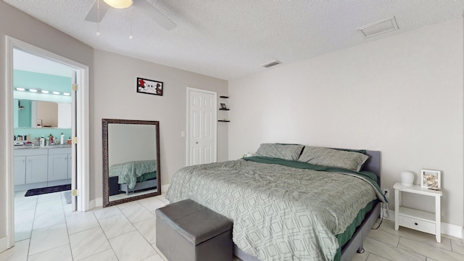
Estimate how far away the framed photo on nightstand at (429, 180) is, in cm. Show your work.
Endpoints: (431, 169), (431, 189)
Actual size ~ 22.9 cm
Size in the image = 189 - 169 = 20 px
Focal length ~ 200 px
Distance from the camera = focal length * actual size / size in the image = 200 * 22.9 / 20 = 229.0 cm
